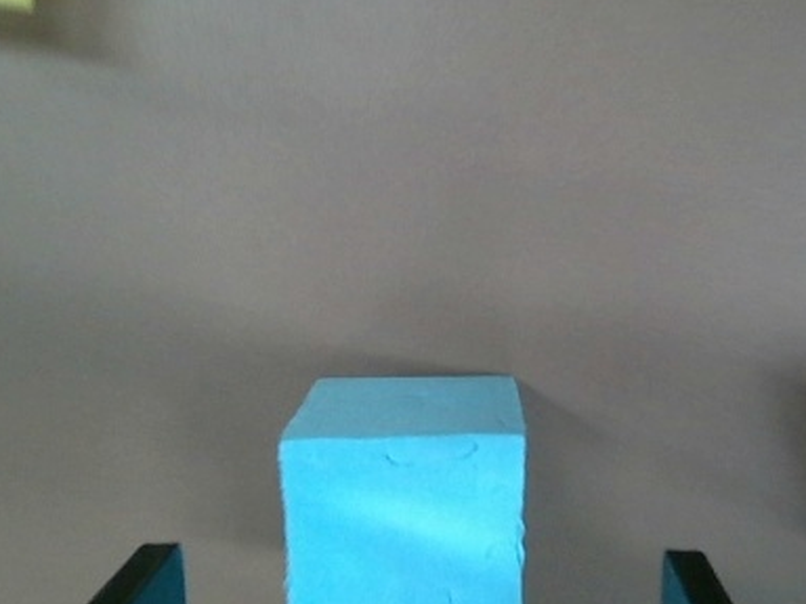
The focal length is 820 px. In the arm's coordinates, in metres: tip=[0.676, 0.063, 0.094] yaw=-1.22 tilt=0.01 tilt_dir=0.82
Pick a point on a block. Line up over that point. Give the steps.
Block: at (406, 521)
Spot straight below the gripper: (439, 500)
Error right in the image ≈ -0.008 m
Error up in the image ≈ -0.005 m
Image right, in the arm's axes = (cos(yaw), sin(yaw)) = (cos(-1.22), sin(-1.22)) = (0.344, -0.939)
Image up, in the arm's axes = (-sin(yaw), cos(yaw)) = (0.939, 0.344)
Move = error right * image right + error up * image up = -0.008 * (0.344, -0.939) + (-0.005) * (0.939, 0.344) = (-0.007, 0.006) m
Goal = tip + move = (0.676, 0.063) + (-0.007, 0.006) = (0.669, 0.069) m
Distance to move = sqrt((-0.007)^2 + 0.006^2) = 0.009 m
Lined up already (within 0.02 m)? 0.009 < 0.02, so yes
